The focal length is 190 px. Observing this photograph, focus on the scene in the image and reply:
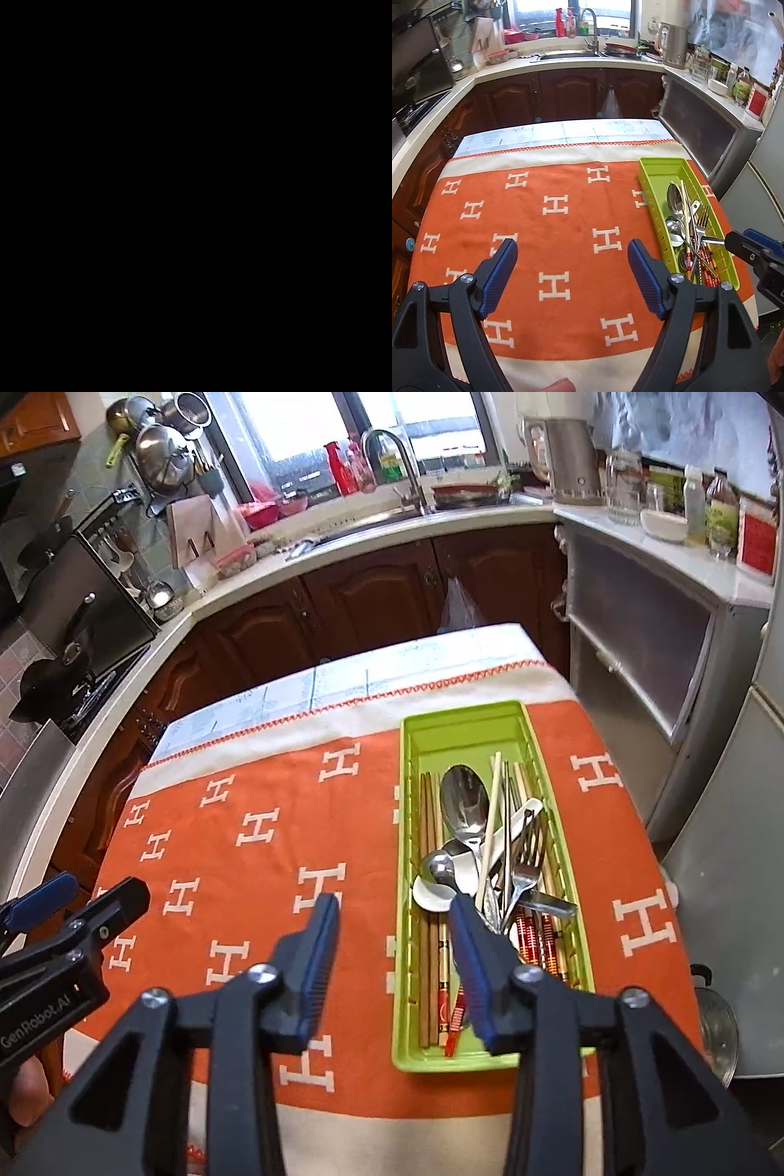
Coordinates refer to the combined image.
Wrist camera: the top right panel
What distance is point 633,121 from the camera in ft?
1.84

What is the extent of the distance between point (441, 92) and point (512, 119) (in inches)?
18.18

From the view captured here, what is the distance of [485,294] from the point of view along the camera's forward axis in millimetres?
65

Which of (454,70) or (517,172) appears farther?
(454,70)

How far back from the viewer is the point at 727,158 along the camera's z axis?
23.00 inches

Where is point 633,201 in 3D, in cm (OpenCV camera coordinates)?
(8.9, 1.0, 35.3)

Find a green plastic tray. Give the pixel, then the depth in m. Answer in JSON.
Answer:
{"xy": [656, 169], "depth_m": 0.388}

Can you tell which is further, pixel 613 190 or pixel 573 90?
pixel 573 90

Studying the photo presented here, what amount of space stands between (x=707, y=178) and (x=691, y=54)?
824 mm

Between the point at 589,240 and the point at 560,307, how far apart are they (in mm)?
118

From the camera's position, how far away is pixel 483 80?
719 millimetres

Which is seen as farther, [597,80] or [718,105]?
[597,80]

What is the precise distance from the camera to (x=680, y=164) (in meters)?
0.38

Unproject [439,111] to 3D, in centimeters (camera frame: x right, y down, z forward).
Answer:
(-51.7, -29.7, 44.6)

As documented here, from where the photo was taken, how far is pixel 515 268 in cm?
26.3

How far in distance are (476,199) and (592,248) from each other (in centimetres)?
25.9

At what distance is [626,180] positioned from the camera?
386 mm

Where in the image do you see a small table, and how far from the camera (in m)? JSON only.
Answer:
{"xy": [566, 133], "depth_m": 0.497}

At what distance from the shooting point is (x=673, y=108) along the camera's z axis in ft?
2.91
